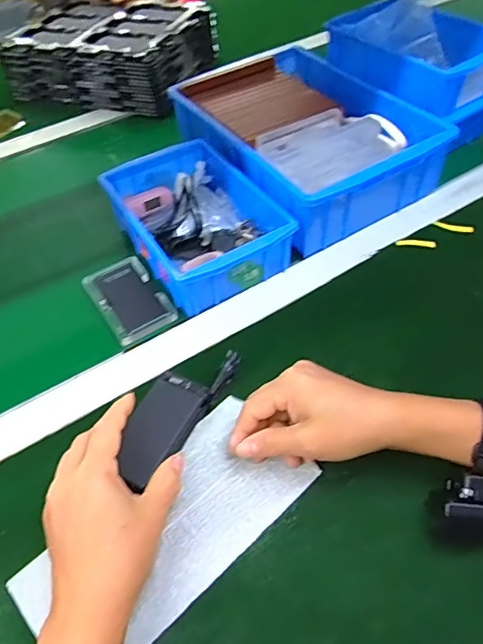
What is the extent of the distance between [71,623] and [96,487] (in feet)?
0.237

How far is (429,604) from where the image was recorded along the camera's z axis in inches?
12.90

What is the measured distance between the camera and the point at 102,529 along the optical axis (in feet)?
0.981

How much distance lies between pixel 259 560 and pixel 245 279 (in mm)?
259

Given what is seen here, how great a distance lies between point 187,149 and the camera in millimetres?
587

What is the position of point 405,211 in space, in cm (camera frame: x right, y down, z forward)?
(19.3, -13.0, 58.8)

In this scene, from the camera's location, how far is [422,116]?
0.570 meters

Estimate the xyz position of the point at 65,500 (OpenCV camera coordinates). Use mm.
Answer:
(-109, 110, 310)

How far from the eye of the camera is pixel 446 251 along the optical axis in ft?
1.764

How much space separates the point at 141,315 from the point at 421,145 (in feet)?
1.111

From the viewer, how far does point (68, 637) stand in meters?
0.271

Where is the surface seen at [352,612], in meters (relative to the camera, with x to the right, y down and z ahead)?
(0.072, 0.188, 0.325)

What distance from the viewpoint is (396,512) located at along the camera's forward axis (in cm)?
36.4

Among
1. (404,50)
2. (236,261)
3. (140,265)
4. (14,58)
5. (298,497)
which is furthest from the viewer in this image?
(14,58)

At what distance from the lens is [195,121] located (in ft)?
2.016

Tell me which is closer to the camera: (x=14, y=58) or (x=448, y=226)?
(x=448, y=226)

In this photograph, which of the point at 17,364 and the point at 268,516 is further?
the point at 17,364

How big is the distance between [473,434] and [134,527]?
228 mm

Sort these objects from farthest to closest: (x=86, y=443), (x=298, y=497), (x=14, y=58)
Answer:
(x=14, y=58)
(x=298, y=497)
(x=86, y=443)

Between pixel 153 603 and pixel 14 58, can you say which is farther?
pixel 14 58

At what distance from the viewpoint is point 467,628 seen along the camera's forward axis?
31.5 centimetres

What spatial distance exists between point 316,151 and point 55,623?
46.4 cm

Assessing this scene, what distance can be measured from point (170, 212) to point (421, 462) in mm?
368
